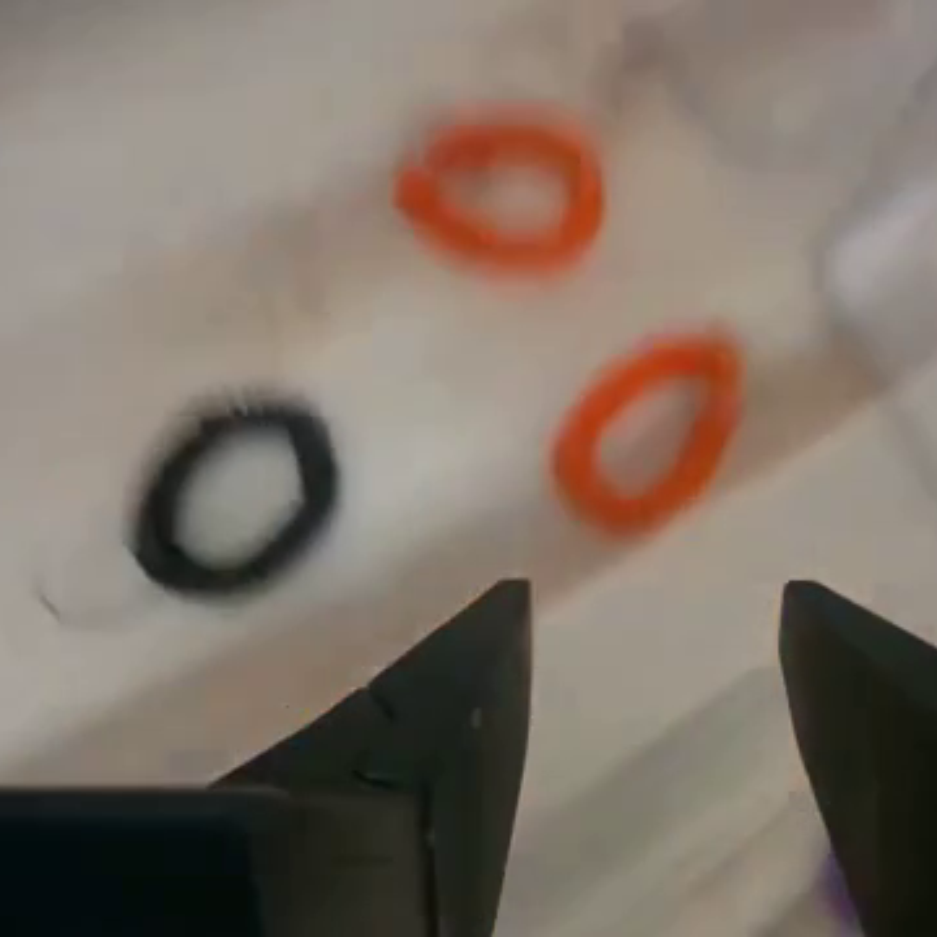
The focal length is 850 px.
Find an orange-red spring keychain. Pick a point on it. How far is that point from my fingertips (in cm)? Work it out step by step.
Where the fingertips would meet: at (664, 624), depth: about 11.0 cm
Orange-red spring keychain: at (688, 355), depth: about 23.2 cm
Forward = object depth - fingertip depth = 23.2 - 11.0 = 12.2 cm
Right of the fingertips: about 1.8 cm
Down from the fingertips: about -5.2 cm
Total distance = sqrt(forward^2 + right^2 + down^2) = sqrt(12.2^2 + 1.8^2 + (-5.2)^2) = 13.4 cm
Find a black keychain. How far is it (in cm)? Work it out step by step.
Location: (258, 417)
Opposite edges: (154, 581), (318, 417)
Size in the image = sqrt((318 - 154)^2 + (581 - 417)^2) = 232 px
Physical size: about 5.5 cm
Depth = focal length * physical size / size in the image = 850 * 5.5 / 232 = 20.2 cm
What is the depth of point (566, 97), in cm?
23.8
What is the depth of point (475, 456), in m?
0.22
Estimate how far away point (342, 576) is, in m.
0.21
